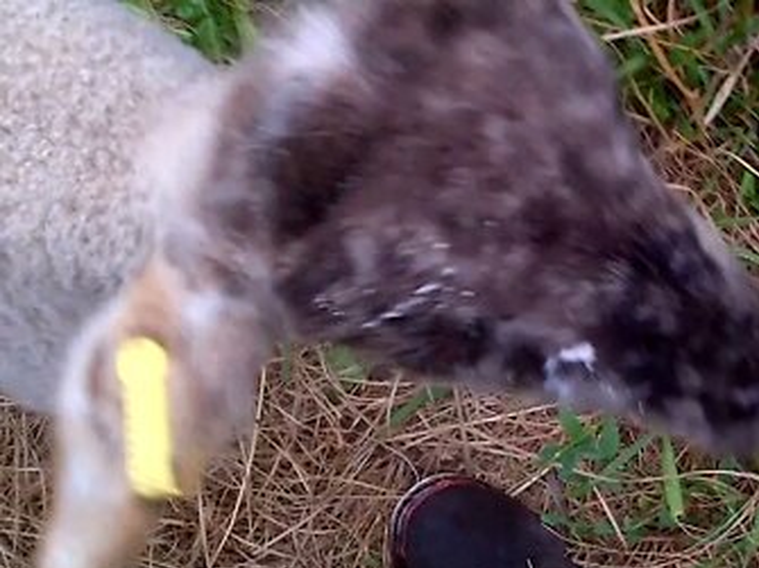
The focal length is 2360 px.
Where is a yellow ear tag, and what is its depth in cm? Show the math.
Position in the image: (146, 417)
Edges: (139, 338), (155, 496)
Span in the image = √((155 − 139)² + (496 − 338)²) = 159 px
True span ≈ 3.9 cm
Distance from the camera = focal length × true span ÷ span in the image = 2360 × 3.9 ÷ 159 = 57.9 cm
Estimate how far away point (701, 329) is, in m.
0.56
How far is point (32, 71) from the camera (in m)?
0.70
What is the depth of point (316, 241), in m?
0.58
